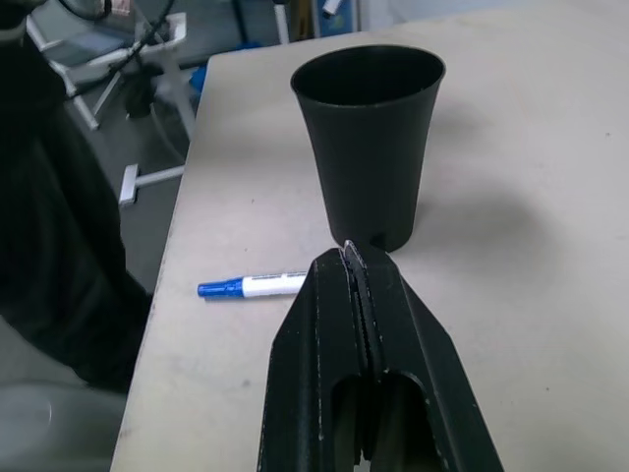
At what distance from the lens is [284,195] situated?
1.105 ft

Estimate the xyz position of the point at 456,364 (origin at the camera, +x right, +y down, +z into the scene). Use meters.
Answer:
(0.024, 0.021, 0.063)

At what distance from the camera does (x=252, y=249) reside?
0.29m

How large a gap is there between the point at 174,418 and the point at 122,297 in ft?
2.53

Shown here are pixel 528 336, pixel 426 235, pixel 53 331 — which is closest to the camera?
pixel 528 336

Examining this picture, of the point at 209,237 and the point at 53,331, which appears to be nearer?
the point at 209,237

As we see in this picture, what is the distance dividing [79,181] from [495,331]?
0.80m

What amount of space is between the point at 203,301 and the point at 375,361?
221 mm

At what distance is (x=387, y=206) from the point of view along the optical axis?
24.6 centimetres

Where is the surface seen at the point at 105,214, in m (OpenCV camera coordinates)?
(-0.434, -0.040, 0.822)

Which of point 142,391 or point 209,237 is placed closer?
point 142,391

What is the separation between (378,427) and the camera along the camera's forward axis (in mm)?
62

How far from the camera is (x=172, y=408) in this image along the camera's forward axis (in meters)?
0.21

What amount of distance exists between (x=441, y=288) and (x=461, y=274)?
0.02 meters

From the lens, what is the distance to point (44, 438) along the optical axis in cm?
37.1

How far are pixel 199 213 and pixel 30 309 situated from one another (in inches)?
23.90

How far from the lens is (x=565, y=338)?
0.21 m

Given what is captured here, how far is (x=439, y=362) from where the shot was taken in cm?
6.2

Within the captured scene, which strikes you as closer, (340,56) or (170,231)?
(340,56)

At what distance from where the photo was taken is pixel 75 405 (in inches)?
16.25

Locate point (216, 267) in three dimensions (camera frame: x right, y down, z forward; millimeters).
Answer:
(-68, 25, 286)

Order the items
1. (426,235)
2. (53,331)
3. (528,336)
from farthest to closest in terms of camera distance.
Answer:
1. (53,331)
2. (426,235)
3. (528,336)

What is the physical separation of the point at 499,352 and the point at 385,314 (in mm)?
174
